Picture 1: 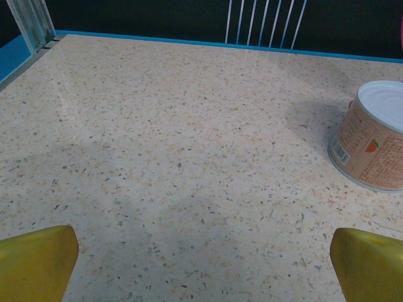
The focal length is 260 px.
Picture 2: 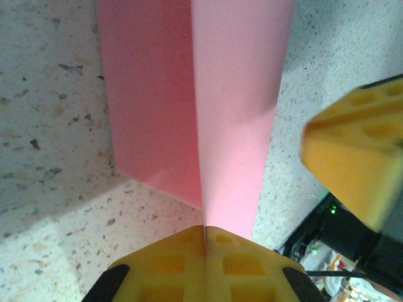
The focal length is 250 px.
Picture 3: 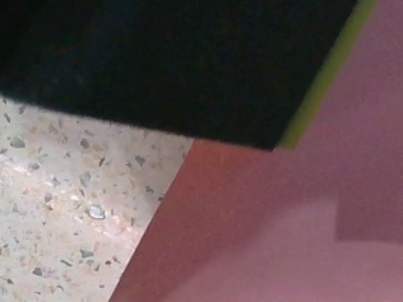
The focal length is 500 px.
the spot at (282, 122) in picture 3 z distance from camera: 0.068 meters
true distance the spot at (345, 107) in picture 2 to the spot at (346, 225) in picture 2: 0.298 meters
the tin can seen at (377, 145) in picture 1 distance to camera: 0.197 meters
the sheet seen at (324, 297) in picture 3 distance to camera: 0.136 meters
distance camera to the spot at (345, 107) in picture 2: 0.110 meters
